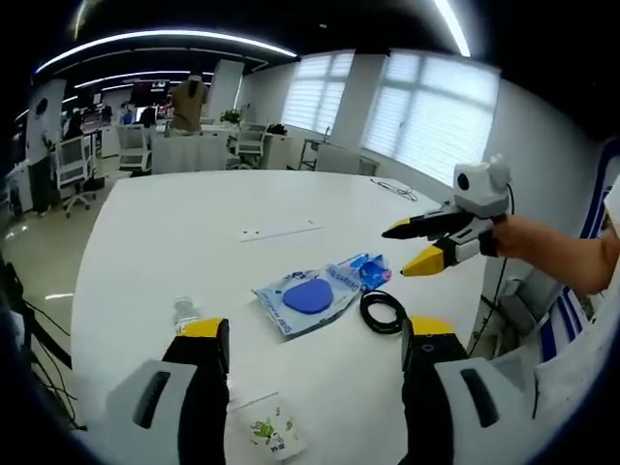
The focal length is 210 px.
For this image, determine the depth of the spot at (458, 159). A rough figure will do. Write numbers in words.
One hundred eighty-seven centimetres
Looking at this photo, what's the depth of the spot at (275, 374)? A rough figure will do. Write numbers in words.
Twenty-four centimetres
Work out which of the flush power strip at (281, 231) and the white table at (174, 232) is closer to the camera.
The white table
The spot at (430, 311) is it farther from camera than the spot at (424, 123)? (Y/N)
N
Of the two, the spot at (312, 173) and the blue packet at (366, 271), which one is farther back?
The spot at (312, 173)
